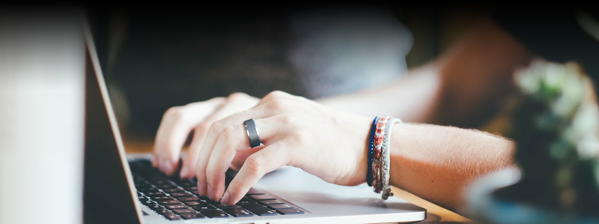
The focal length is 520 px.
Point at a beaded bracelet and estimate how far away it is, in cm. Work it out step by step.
Pixel: (380, 155)
Opposite edges: (383, 116), (383, 198)
Apparent size = 198 − 116 = 82 px
Physical size ≈ 6.5 cm
Distance from the camera = focal length × physical size ÷ apparent size = 520 × 6.5 ÷ 82 = 41.2 cm
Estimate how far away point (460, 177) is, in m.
0.393
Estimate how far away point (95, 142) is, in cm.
31.2
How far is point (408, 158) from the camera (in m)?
0.410
